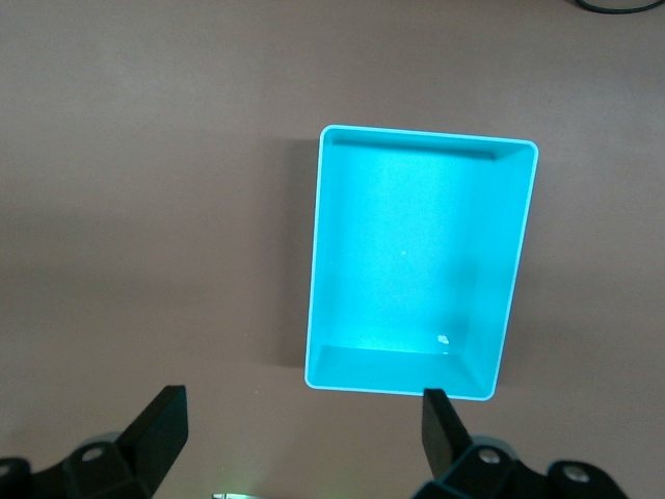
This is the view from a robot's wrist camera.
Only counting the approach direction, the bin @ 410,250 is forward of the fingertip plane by 16.1 inches.
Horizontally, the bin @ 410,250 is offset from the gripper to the right.
